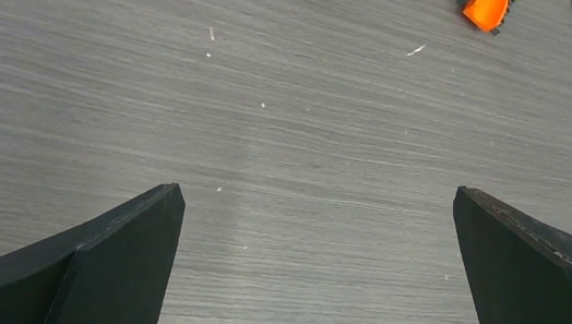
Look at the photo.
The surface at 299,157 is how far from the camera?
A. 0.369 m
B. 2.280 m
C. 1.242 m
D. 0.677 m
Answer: A
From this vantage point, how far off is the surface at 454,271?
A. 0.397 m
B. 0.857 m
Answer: A
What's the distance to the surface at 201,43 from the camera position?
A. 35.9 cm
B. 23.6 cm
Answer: A
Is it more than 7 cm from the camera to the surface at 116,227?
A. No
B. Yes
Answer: B
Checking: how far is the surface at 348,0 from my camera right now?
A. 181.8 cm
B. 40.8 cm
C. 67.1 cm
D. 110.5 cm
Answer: B
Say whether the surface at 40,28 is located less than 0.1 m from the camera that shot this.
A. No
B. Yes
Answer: A
